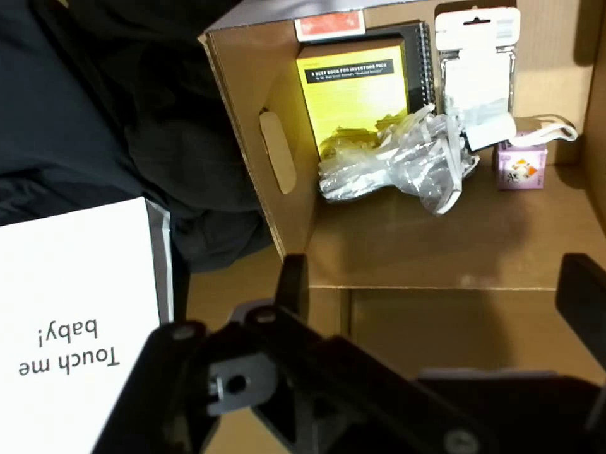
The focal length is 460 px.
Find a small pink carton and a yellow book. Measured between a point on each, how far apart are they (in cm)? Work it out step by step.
Small pink carton: at (522, 159), depth ≈ 63.7 cm
Yellow book: at (351, 71), depth ≈ 62.1 cm
Offset across the image ≈ 26.2 cm
Depth offset = 63.7 − 62.1 = 1.6 cm
Total distance = √(offset across the image² + depth offset²) = √(26.2² + 1.6²) = 26.2 cm
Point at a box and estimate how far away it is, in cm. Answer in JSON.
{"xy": [71, 284], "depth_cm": 54.3}
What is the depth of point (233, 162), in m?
0.564
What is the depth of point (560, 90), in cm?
63.0
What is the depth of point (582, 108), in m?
0.643
